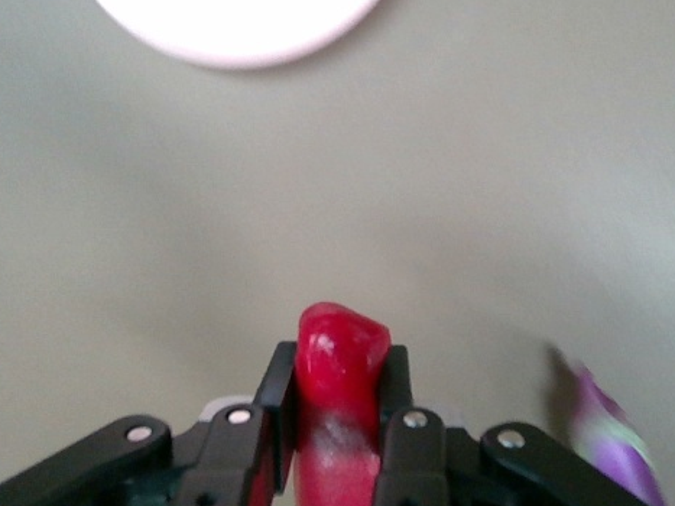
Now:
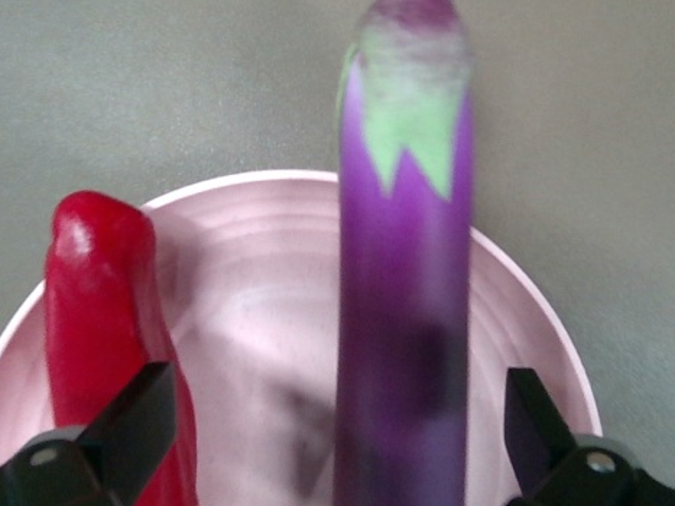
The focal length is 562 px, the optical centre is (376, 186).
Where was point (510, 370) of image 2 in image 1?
on the gripper
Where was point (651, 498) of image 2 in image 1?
on the gripper
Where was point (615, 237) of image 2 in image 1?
out of view
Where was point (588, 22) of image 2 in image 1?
out of view
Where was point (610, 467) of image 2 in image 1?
on the gripper
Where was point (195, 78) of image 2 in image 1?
out of view
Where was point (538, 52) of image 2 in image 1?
out of view
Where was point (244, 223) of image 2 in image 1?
out of view
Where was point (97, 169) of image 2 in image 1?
out of view
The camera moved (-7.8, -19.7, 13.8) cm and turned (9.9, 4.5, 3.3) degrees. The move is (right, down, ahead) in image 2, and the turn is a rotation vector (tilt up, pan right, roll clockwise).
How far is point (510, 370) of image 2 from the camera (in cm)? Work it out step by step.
Match in image 1: it moves with the camera, so can't triangulate
Estimated depth ≈ 14.6 cm
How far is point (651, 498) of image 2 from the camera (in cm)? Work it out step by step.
Match in image 1: it moves with the camera, so can't triangulate
Estimated depth ≈ 10.1 cm
